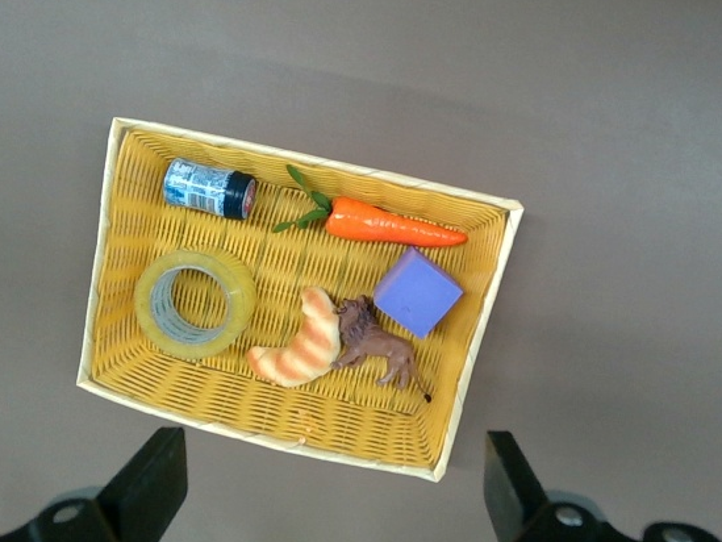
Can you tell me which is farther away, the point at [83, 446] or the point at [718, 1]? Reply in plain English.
The point at [83, 446] is the farther one.

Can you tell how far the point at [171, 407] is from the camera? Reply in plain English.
Roughly 0.538 meters from the viewpoint.

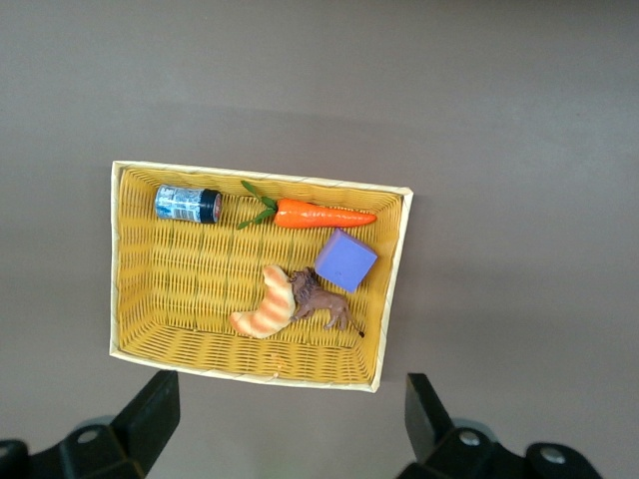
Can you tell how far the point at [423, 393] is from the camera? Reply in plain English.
Roughly 0.129 meters from the viewpoint.

